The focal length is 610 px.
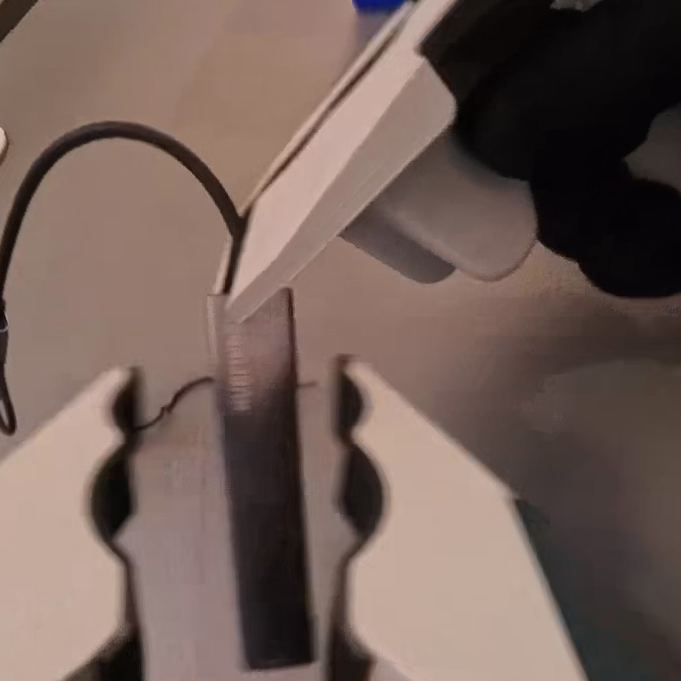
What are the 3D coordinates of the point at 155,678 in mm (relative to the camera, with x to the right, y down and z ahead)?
(-68, 124, 202)

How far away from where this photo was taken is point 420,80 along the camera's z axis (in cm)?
13.4

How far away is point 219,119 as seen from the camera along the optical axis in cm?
37.7

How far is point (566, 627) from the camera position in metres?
0.07

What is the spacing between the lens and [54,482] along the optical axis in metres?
0.09

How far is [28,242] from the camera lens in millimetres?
352

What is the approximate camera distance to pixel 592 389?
0.798ft

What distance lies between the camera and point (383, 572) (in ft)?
0.26

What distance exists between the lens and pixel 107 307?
31.1cm

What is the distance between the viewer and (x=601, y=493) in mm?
221

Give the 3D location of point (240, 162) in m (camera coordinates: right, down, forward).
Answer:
(-0.059, -0.095, 0.352)
